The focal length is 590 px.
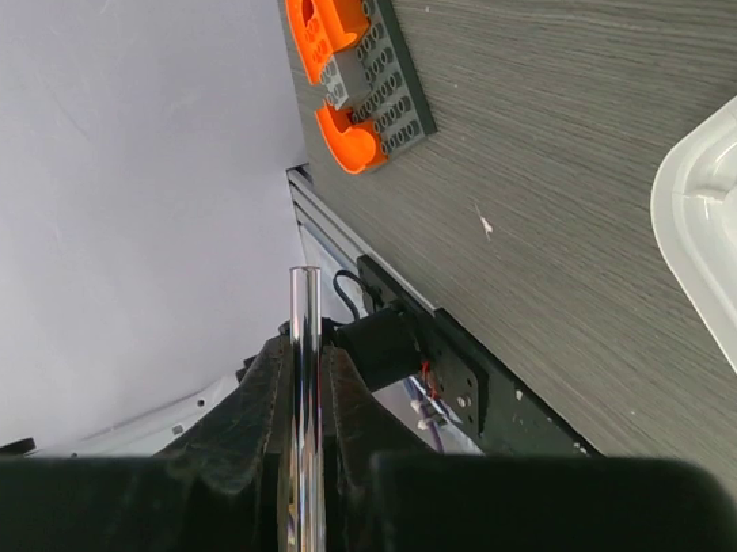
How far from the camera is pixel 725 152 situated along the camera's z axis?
7.62 inches

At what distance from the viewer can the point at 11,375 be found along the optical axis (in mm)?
680

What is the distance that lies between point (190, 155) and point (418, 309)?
1.133 ft

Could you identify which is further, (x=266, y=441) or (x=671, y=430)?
(x=671, y=430)

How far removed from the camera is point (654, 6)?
20.9 cm

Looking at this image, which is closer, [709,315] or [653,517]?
[653,517]

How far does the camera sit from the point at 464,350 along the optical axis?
0.44 meters

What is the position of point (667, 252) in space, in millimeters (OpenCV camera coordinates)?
(107, -8, 220)

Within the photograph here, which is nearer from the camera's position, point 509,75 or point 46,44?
point 509,75

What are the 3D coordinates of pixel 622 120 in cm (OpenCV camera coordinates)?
(9.9, -6.1, 23.9)

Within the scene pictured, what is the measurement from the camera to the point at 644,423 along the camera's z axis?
29.4 centimetres

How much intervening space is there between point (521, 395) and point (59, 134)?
516 millimetres

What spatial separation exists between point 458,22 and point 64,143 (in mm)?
461

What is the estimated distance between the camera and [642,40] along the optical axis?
218mm

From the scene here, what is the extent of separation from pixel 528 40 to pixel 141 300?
590 mm

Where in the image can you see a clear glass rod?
(304, 312)

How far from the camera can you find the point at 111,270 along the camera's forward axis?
68.3cm

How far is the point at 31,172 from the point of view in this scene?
0.59 meters
